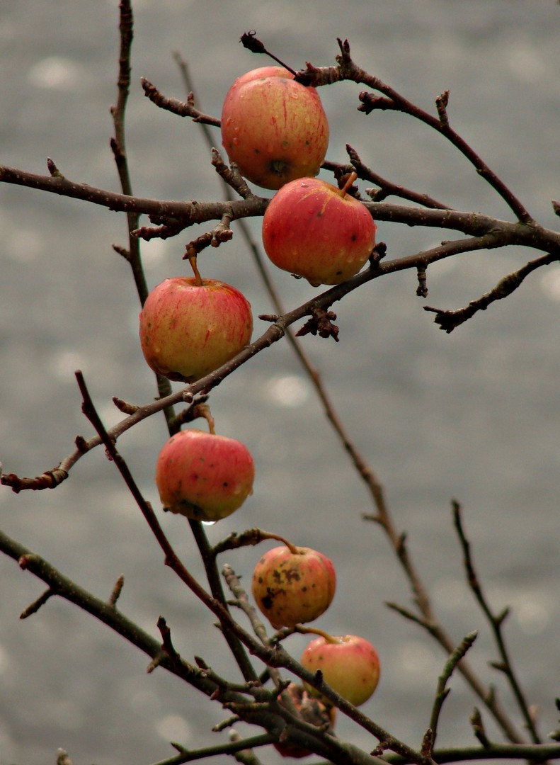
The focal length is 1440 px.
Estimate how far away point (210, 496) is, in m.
0.652
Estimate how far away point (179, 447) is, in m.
0.657
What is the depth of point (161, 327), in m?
0.628
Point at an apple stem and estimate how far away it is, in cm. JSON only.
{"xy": [280, 539], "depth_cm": 71.5}
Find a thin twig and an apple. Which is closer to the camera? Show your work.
Thin twig: pixel (493, 624), depth ≈ 81.3 cm
Apple: pixel (274, 127), depth ≈ 65.7 cm
Compare the depths: 65.7 < 81.3
Closer to the camera: apple
